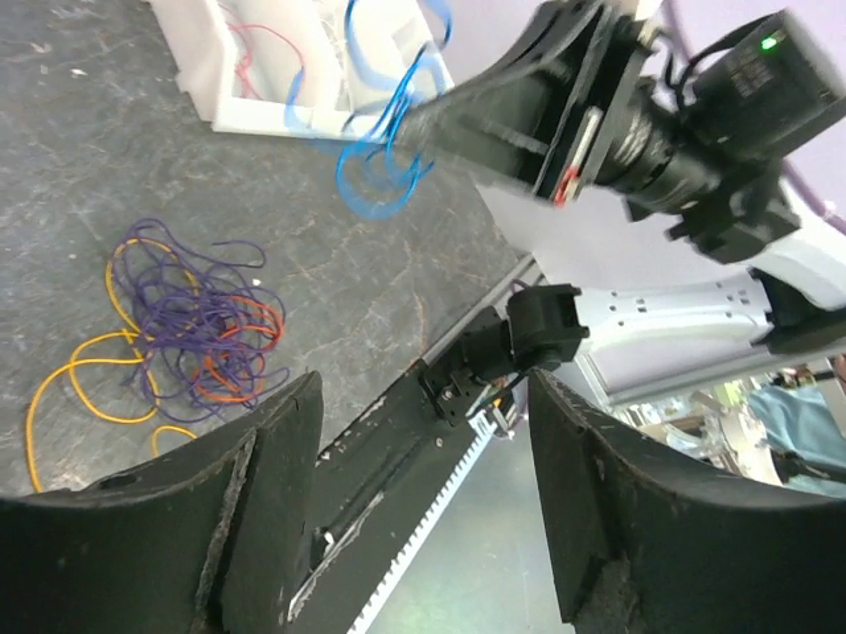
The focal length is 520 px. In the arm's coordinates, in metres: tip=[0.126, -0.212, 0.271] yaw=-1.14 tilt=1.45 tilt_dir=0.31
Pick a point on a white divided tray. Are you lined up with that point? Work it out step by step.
White divided tray: pixel (206, 29)
Going straight down, the gripper lands at: (112, 509)
Error right in the picture ≈ -0.054 m, ignoring height (the point only appears right of the landing spot because of the viewpoint)
Error up in the picture ≈ 0.353 m
Picture right, in the arm's axes = (cos(yaw), sin(yaw)) = (cos(-1.14), sin(-1.14)) = (0.418, -0.909)
Picture up, in the arm's axes = (-sin(yaw), cos(yaw)) = (0.909, 0.418)
Move = error right * picture right + error up * picture up = -0.054 * (0.418, -0.909) + 0.353 * (0.909, 0.418) = (0.298, 0.197) m
Goal = tip + move = (0.126, -0.212) + (0.298, 0.197) = (0.424, -0.015) m
Distance to move = sqrt(0.298^2 + 0.197^2) = 0.357 m
Lined up (within 0.02 m)? 0.357 >= 0.02, so no
